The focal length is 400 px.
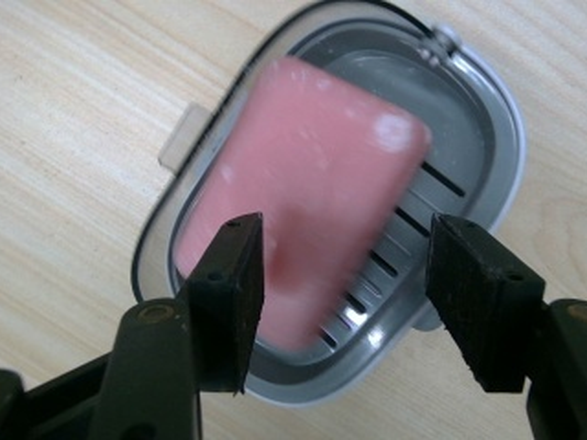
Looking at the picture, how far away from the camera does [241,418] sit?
202 millimetres

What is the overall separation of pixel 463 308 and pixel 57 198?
7.21 inches

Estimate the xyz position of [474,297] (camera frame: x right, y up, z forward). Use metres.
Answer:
(0.036, -0.015, 0.077)

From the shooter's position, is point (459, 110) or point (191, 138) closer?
point (459, 110)

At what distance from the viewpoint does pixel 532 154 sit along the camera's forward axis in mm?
157

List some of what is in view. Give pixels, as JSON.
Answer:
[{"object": "pink soap bar", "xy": [310, 173]}, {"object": "grey soap dish", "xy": [492, 156]}]

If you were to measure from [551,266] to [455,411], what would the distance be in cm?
8.1

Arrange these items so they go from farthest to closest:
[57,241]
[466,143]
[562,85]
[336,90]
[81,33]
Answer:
[57,241], [81,33], [562,85], [466,143], [336,90]

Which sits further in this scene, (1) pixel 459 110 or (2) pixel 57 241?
(2) pixel 57 241

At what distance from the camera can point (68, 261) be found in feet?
0.647

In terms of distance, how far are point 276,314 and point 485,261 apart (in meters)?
0.071

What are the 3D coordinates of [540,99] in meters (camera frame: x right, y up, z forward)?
(0.098, 0.048, 0.153)

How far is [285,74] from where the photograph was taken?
0.370 feet

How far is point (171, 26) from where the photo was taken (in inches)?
6.59

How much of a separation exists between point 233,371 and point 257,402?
0.453ft

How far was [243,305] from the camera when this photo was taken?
0.251 feet

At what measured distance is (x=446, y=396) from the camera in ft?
0.603

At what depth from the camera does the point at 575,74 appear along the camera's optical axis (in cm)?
14.9
